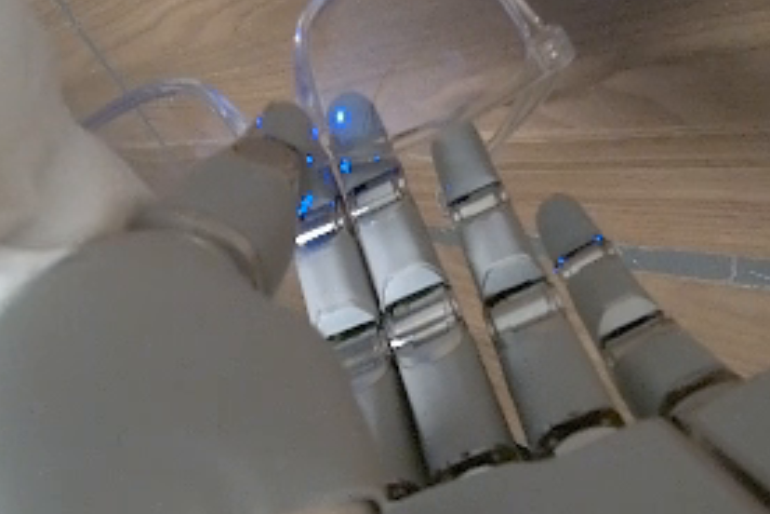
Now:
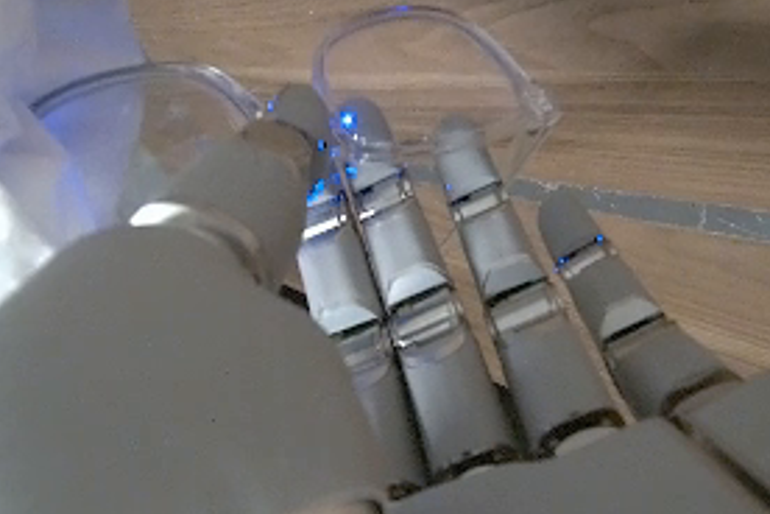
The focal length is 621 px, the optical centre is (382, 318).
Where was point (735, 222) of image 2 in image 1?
[768, 274]
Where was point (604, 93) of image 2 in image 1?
[623, 149]
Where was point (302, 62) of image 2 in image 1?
hidden
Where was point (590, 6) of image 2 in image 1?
[606, 65]
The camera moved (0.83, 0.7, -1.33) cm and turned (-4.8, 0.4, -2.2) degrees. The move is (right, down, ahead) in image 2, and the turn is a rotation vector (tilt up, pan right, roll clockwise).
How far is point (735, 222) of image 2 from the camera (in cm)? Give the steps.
Match in image 1: (768, 274)
Lens distortion: small
Corrected for the turn = (768, 274) rotated by (4.8, -0.4, 2.2) degrees = (768, 237)
Shift in x = 768 - 735 = 33 px
Pixels from centre = 768 - 382 = 386 px
Depth = (focal length · move right - pixels from centre · move ahead) / shift = (621 · 0.83 - 386 · (-1.33)) / 33 = (515.43 - (-513.38)) / 33 = 1028.81 / 33 = 31.2 cm
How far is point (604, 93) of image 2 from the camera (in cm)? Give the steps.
Match in image 1: (623, 149)
Lens distortion: small, but non-square pixels can throw off triangulation
Estimated depth ≈ 31.2 cm
